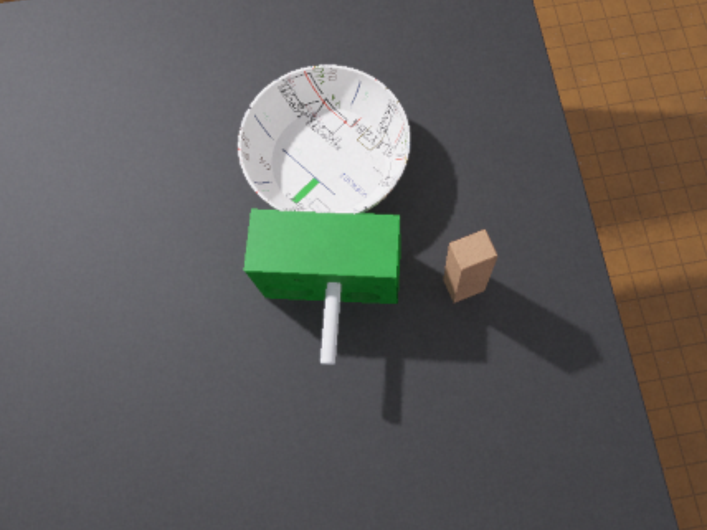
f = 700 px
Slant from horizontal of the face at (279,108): 58 deg
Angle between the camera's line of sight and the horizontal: 72 deg
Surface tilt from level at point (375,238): 0 deg
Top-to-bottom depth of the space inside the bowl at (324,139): 36 mm
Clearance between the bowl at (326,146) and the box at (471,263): 73 mm
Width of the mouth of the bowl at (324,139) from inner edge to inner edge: 134 mm
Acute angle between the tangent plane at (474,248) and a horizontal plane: 0 deg
